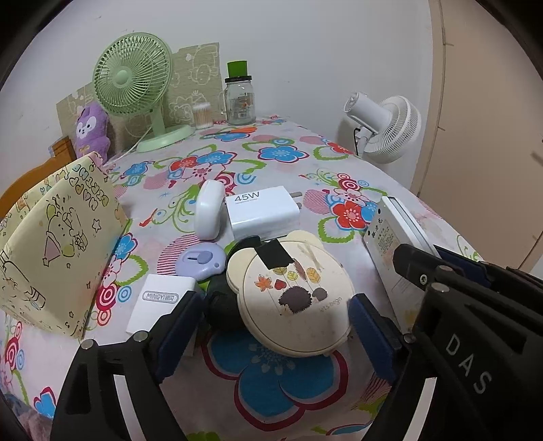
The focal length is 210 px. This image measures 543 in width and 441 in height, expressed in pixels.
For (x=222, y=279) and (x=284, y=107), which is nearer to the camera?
(x=222, y=279)

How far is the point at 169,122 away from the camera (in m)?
0.536

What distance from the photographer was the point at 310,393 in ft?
0.289

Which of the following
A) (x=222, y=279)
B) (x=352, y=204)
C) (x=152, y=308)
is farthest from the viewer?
(x=352, y=204)

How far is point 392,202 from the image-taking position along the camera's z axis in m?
0.137

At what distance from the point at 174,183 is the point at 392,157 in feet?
2.166

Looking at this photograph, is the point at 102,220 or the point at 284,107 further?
the point at 284,107

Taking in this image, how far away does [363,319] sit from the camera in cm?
8.7

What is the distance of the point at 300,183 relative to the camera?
9.64 inches

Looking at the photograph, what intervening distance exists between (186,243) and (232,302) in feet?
0.284

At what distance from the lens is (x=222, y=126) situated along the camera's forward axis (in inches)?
20.43

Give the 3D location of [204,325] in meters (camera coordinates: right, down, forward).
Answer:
(-0.045, 0.057, 0.121)

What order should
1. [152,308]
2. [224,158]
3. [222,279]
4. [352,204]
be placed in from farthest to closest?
[224,158]
[352,204]
[222,279]
[152,308]

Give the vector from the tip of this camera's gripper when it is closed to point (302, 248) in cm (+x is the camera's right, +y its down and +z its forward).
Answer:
(1.9, -2.8, 0.2)

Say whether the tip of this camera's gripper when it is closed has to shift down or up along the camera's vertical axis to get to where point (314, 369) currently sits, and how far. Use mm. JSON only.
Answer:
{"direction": "down", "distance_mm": 39}

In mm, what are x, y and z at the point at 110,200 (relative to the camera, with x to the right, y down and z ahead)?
(-173, -39, 170)

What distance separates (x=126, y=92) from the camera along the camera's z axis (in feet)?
0.925

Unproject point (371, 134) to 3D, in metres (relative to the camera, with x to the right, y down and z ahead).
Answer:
(0.350, -0.369, 0.621)

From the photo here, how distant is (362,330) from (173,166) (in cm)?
36.3

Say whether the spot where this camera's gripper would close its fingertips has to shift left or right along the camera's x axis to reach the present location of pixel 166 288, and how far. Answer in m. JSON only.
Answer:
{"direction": "left", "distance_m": 0.066}

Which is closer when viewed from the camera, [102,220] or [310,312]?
[310,312]

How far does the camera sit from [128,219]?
208 mm

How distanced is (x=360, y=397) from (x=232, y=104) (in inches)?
23.39

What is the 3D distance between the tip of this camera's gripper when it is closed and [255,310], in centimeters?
2.9

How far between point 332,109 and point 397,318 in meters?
0.807

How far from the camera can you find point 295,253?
0.129m

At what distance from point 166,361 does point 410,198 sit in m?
0.284
